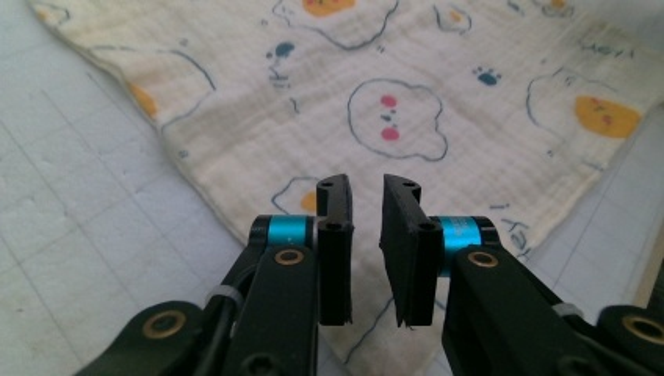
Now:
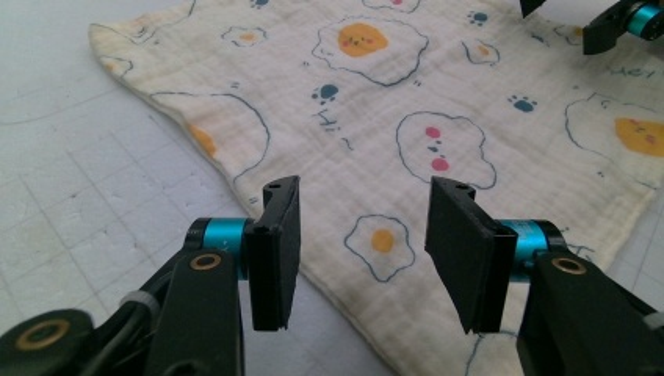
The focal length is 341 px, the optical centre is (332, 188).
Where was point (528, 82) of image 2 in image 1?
[496, 53]
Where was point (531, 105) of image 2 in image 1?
[495, 78]
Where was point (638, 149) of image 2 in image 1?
[592, 128]
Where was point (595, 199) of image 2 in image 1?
[542, 178]
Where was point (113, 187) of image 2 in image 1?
[43, 151]
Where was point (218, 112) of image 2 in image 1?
[164, 72]
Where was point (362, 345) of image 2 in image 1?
hidden
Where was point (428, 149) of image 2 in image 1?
[380, 118]
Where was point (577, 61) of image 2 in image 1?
[549, 34]
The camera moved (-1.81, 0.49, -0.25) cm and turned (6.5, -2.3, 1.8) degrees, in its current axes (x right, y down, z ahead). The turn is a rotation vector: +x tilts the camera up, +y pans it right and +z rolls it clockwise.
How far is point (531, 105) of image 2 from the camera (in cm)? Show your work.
Match in image 1: (495, 78)
Lens distortion: small
Corrected for the turn = (495, 78) rotated by (-6.5, 2.3, -1.8) degrees = (504, 112)
Shift in x = 504 - 531 = -27 px
Pixels from centre = 504 - 332 = 172 px
Depth = (focal length * move right - pixels from centre * move ahead) / shift = (341 * (-1.81) - 172 * (-0.25)) / (-27) = (-617.21 - (-43)) / (-27) = -574.21 / (-27) = 21.3 cm
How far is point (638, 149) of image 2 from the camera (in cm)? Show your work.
Match in image 1: (592, 128)
Lens distortion: small
Corrected for the turn = (592, 128) rotated by (-6.5, 2.3, -1.8) degrees = (609, 158)
Shift in x = 609 - 638 = -29 px
Pixels from centre = 609 - 332 = 277 px
Depth = (focal length * move right - pixels from centre * move ahead) / shift = (341 * (-1.81) - 277 * (-0.25)) / (-29) = (-617.21 - (-69.25)) / (-29) = -547.96 / (-29) = 18.9 cm
